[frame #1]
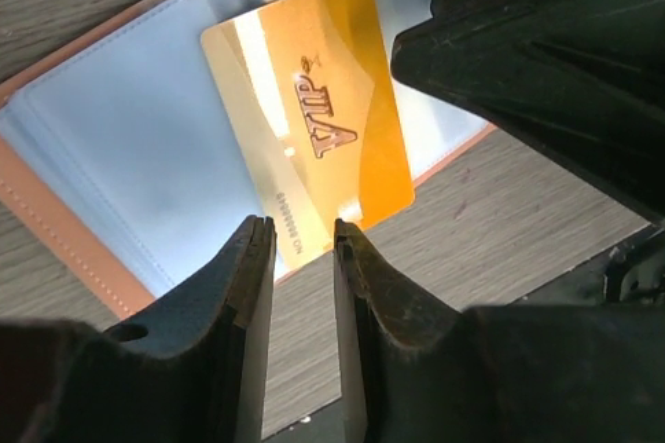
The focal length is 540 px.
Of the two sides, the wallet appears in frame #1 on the left.
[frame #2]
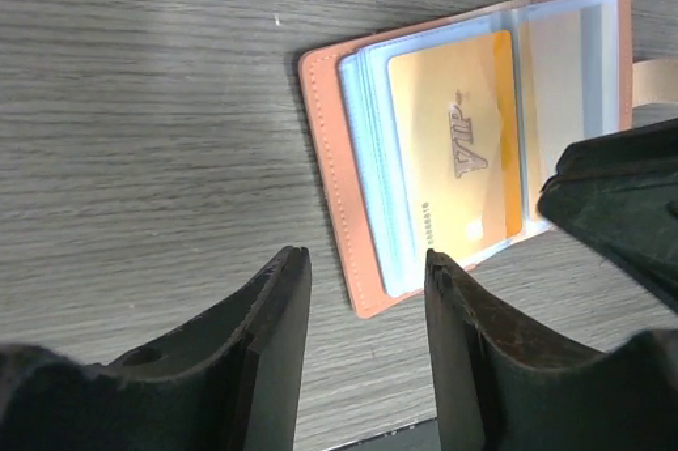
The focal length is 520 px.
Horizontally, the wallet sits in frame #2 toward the right.
